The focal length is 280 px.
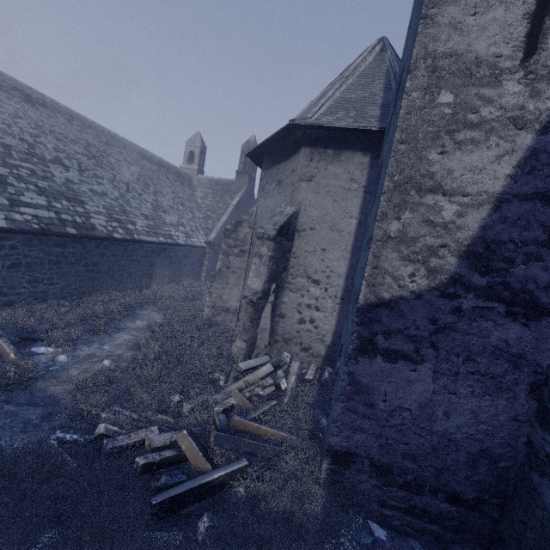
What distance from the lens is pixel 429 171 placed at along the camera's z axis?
148 inches

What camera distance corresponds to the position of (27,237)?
868 cm

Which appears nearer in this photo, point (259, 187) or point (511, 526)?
point (511, 526)

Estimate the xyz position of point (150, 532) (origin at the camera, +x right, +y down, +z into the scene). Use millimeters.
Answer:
(-1453, 3011, 3217)

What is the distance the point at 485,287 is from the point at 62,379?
8009mm

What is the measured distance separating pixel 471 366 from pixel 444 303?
905mm

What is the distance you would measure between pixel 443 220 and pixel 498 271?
96cm

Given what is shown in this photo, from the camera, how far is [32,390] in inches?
216

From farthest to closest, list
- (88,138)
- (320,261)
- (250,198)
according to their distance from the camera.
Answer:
(250,198)
(88,138)
(320,261)

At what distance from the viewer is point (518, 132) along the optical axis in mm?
3504

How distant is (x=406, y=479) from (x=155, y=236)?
14161 mm

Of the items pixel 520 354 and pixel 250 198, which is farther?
pixel 250 198

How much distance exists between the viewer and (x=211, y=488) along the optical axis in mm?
3768

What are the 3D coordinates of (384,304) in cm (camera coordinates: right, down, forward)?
(158, 43, 396)

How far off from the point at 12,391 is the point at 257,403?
15.3 feet

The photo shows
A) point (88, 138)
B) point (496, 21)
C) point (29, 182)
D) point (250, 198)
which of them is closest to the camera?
point (496, 21)

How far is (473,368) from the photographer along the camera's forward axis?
3.71m

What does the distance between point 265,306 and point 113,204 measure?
987cm

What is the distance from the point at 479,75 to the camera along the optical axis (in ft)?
11.8

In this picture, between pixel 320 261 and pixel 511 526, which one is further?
pixel 320 261

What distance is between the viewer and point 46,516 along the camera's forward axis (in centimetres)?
319

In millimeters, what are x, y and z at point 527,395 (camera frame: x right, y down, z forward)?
(3278, 1569, 3574)

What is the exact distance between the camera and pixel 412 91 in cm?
379
